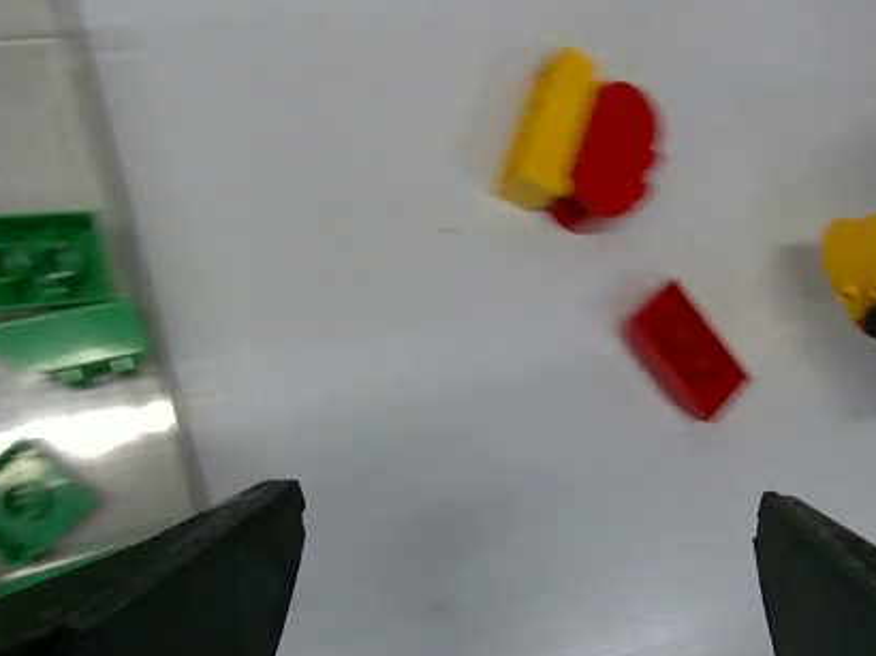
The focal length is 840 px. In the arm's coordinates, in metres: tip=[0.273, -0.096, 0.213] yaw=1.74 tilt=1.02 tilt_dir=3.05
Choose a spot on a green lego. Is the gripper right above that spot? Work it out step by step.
Green lego: at (13, 261)
Spot straight below the gripper: (345, 495)
Error right in the image ≈ -0.116 m
Error up in the image ≈ 0.077 m
Image right, in the arm's axes = (cos(yaw), sin(yaw)) = (cos(1.74), sin(1.74)) = (-0.168, 0.986)
Image up, in the arm's axes = (-sin(yaw), cos(yaw)) = (-0.986, -0.168)
Move = error right · image right + error up · image up = -0.116 · (-0.168, 0.986) + 0.077 · (-0.986, -0.168) = (-0.056, -0.127) m
Target = tip + move = (0.273, -0.096) + (-0.056, -0.127) = (0.217, -0.223) m
Length of the move = √((-0.056)² + (-0.127)²) = 0.139 m
Lined up (within 0.02 m)? 0.139 ≥ 0.02, so no
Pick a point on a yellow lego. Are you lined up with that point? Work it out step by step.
Yellow lego: at (537, 176)
Spot straight below the gripper: (345, 495)
Error right in the image ≈ 0.068 m
Error up in the image ≈ 0.133 m
Image right, in the arm's axes = (cos(yaw), sin(yaw)) = (cos(1.74), sin(1.74)) = (-0.168, 0.986)
Image up, in the arm's axes = (-sin(yaw), cos(yaw)) = (-0.986, -0.168)
Move = error right · image right + error up · image up = 0.068 · (-0.168, 0.986) + 0.133 · (-0.986, -0.168) = (-0.143, 0.045) m
Target = tip + move = (0.273, -0.096) + (-0.143, 0.045) = (0.130, -0.051) m
Length of the move = √((-0.143)² + 0.045²) = 0.150 m
Lined up (within 0.02 m)? 0.150 ≥ 0.02, so no
